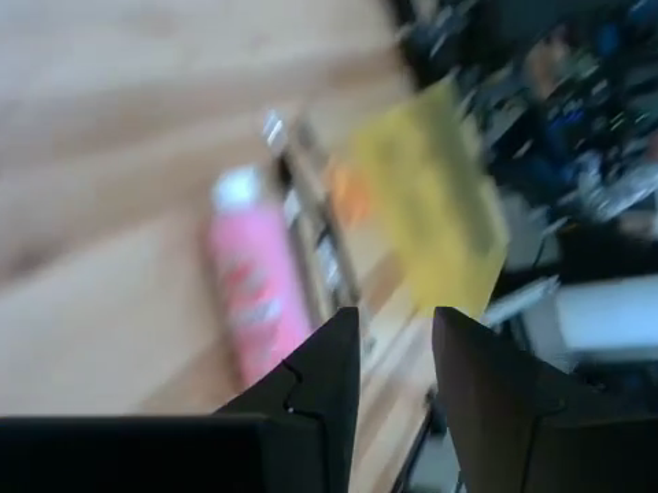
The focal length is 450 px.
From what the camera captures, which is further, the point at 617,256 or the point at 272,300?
the point at 617,256

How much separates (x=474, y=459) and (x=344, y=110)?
44.6 cm

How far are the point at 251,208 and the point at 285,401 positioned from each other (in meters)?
0.245

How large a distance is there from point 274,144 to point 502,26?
38.6 cm

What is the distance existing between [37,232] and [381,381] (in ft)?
1.053

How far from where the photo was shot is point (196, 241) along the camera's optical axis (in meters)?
0.305

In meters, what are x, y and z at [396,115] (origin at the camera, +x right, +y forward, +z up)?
(0.089, 0.573, 0.170)

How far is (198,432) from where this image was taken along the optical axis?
3.5 cm

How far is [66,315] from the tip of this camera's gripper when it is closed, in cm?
20.0

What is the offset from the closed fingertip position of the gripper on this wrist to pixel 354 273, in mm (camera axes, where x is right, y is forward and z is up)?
(7, 331, -6)

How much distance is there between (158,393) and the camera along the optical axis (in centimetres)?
26.5

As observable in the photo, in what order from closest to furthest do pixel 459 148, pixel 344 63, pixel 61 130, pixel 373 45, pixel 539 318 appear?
pixel 61 130, pixel 344 63, pixel 373 45, pixel 459 148, pixel 539 318

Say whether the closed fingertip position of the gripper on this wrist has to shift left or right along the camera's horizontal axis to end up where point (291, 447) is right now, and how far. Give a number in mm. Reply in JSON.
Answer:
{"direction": "left", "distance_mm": 22}

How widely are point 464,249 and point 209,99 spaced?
0.452m

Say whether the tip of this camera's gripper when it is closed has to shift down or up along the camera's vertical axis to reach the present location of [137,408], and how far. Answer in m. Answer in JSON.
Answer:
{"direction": "down", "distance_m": 0.071}

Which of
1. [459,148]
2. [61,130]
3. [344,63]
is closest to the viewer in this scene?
[61,130]

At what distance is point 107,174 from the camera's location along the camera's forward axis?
0.268m

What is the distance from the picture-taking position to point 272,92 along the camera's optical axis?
0.394 meters

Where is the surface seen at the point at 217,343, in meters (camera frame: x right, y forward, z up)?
(-0.074, 0.303, -0.065)

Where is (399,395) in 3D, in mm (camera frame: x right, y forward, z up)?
(75, 460, -156)

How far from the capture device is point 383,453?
0.421m

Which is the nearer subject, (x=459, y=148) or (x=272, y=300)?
(x=272, y=300)

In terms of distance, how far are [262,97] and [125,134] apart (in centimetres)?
13.6

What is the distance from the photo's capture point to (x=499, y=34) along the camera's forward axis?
572 millimetres

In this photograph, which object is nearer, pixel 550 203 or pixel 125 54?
pixel 125 54

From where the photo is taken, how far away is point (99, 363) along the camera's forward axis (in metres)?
0.244

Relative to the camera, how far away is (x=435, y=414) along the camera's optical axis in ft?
1.653
